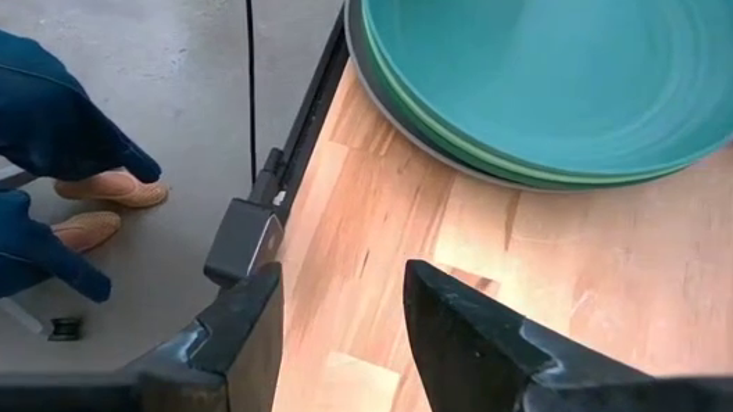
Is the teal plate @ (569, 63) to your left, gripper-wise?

No

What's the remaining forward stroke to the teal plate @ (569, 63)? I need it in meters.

~0.218 meters

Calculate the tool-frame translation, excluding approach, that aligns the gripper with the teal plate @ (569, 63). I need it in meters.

Right 0.168 meters and up 0.045 meters

